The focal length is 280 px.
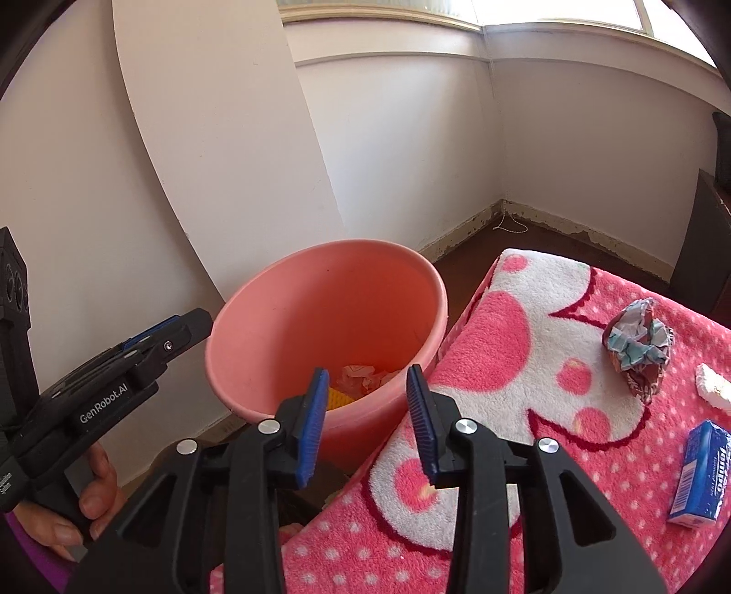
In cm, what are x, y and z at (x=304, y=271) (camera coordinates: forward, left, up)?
(33.1, 7.5, 3.6)

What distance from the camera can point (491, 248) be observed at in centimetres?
111.0

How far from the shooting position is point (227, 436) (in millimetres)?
699

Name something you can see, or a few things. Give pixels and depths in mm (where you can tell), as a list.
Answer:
- bucket (320, 297): 351 mm
- paper ball (640, 347)
- blanket (503, 343): 193 mm

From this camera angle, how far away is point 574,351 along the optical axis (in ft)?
0.57

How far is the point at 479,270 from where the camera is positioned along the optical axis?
3.371ft

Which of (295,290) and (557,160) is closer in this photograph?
(295,290)

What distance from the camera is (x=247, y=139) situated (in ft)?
1.20

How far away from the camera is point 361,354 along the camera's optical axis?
411 millimetres

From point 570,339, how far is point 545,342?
25 millimetres

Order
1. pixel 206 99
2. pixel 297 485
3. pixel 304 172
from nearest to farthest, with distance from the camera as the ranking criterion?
pixel 297 485 < pixel 206 99 < pixel 304 172

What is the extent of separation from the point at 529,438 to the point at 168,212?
61.1 cm

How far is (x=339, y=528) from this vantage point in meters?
0.12

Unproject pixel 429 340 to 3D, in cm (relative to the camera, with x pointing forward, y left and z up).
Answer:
(18.4, -4.1, -2.6)

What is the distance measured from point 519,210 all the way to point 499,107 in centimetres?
52.8

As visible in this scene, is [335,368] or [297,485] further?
[335,368]

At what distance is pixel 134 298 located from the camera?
43.7cm

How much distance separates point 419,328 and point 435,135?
0.86 m
